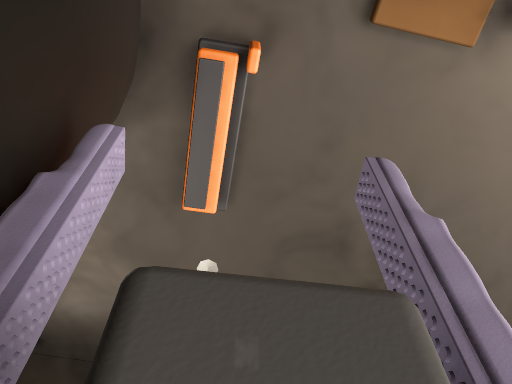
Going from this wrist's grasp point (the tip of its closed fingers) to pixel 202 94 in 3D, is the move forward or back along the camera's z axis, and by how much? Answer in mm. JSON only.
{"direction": "forward", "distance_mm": 102}

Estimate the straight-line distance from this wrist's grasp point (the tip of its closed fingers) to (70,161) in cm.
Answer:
5.8

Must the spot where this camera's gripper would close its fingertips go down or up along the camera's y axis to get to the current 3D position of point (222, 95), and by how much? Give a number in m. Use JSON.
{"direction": "up", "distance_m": 0.044}

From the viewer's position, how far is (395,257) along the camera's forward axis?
128 millimetres

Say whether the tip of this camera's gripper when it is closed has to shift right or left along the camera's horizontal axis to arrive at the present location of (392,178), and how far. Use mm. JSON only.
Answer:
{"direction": "right", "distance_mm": 47}

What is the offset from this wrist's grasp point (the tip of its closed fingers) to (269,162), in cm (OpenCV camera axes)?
(1.3, -0.9, 14.3)

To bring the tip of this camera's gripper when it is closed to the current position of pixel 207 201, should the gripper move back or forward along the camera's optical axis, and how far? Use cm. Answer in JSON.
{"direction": "forward", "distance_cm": 14.0}

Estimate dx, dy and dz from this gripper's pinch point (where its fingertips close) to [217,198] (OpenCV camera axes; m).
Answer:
(-0.020, 0.014, 0.140)

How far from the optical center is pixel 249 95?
0.288m

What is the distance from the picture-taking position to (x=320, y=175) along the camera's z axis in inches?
12.46

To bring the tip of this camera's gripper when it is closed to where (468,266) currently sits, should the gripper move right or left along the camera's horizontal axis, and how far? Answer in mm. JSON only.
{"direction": "right", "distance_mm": 54}

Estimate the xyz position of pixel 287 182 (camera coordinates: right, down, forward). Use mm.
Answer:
(21, -6, 319)

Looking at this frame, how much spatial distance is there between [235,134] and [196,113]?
0.098 feet

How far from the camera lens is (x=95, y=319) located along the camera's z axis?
1.252 feet

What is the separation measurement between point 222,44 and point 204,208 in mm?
101

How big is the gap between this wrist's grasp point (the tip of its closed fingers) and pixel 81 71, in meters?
0.066

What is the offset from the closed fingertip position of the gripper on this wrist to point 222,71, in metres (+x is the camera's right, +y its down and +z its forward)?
(-0.014, -0.055, 0.095)

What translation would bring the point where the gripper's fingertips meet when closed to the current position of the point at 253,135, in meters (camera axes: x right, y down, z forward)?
(0.002, -0.025, 0.133)

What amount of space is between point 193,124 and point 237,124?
28 millimetres

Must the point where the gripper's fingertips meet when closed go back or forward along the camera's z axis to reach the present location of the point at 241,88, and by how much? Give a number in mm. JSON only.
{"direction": "forward", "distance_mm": 111}
